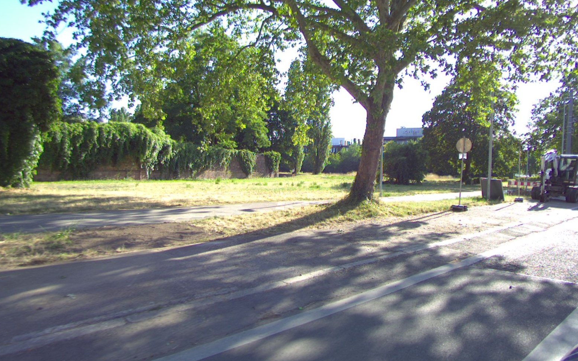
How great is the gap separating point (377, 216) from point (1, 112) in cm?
1366

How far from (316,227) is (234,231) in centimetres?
226

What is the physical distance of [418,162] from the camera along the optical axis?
1612 inches

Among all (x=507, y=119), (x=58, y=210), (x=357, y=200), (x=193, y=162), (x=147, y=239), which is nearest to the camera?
(x=147, y=239)

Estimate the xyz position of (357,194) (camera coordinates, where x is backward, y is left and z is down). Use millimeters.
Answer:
(-12791, -2350, 448)

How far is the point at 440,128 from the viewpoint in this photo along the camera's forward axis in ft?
173

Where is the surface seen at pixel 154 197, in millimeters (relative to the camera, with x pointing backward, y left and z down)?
(-13979, 5209, 632)

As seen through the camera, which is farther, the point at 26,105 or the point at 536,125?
the point at 536,125

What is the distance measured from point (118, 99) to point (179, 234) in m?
10.3

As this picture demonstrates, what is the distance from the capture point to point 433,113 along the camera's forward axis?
50.6m

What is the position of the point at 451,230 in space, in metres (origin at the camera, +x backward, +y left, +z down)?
(-10.15, -4.38, 1.30)

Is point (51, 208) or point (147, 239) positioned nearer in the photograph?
point (147, 239)

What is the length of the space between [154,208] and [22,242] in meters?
4.92

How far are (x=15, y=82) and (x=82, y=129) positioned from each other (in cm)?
1424

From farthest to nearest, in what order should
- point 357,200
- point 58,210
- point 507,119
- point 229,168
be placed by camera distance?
point 507,119
point 229,168
point 357,200
point 58,210

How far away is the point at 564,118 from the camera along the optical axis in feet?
141

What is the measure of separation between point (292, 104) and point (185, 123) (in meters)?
26.7

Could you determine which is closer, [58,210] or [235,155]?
[58,210]

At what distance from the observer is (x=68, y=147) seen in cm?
2565

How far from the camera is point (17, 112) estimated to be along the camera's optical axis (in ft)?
41.9

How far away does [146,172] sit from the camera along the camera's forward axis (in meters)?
32.4

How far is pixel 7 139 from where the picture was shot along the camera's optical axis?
520 inches

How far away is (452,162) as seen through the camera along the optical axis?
164 feet
